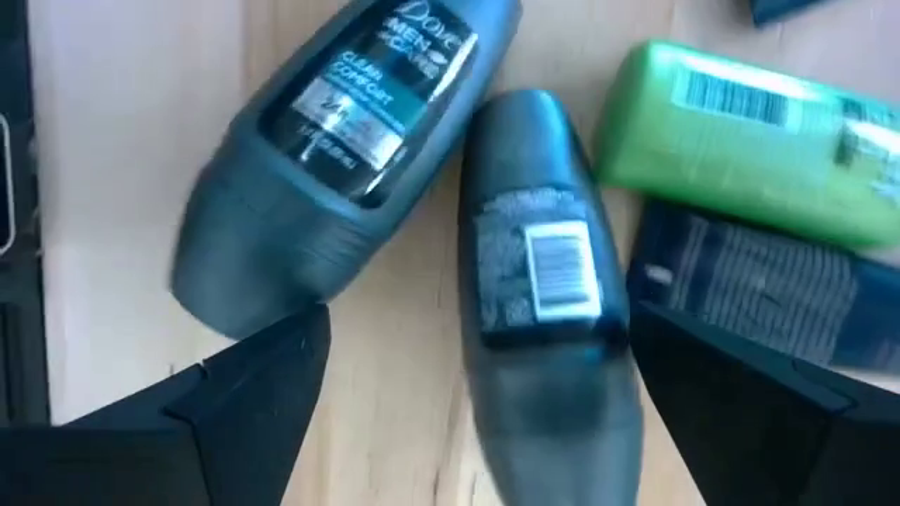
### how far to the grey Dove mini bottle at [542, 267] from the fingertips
Estimated at 2.2 centimetres.

